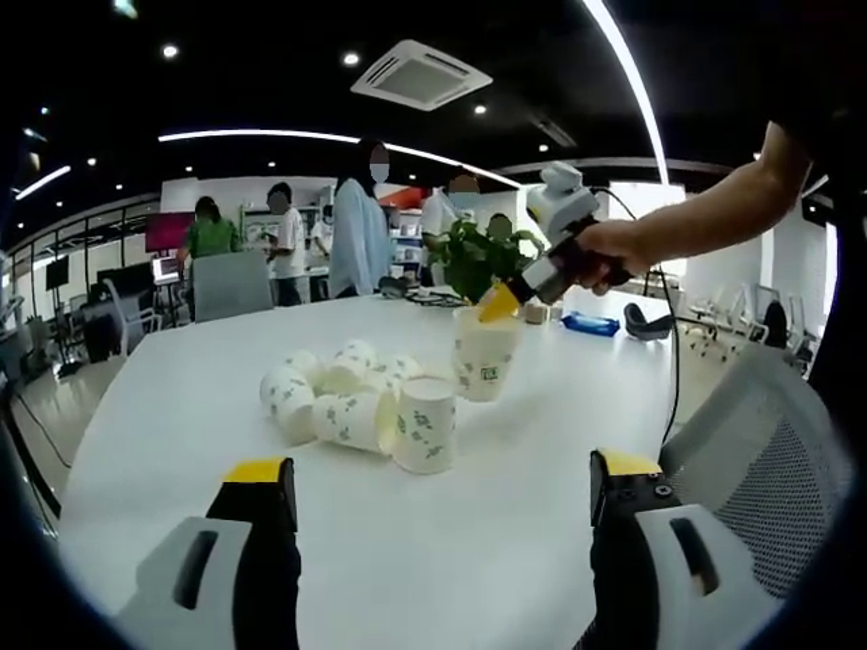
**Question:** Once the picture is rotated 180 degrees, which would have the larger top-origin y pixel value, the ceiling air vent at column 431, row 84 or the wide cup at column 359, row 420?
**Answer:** the ceiling air vent

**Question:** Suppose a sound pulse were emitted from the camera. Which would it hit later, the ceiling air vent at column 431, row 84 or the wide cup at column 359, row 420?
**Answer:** the ceiling air vent

